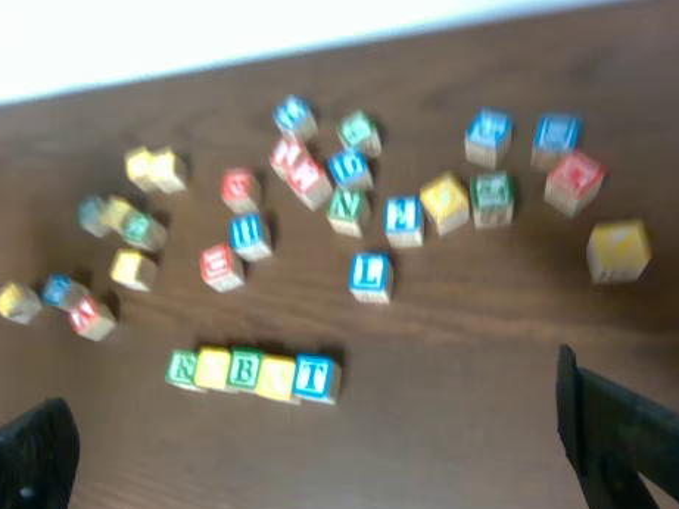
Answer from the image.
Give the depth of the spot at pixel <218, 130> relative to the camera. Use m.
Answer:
0.57m
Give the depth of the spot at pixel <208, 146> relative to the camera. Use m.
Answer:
0.56m
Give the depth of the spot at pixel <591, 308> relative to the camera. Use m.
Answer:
0.38m
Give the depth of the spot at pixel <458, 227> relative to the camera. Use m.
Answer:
0.43m
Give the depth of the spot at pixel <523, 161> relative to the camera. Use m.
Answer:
0.44m
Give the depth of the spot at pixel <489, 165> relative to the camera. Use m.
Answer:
0.44m
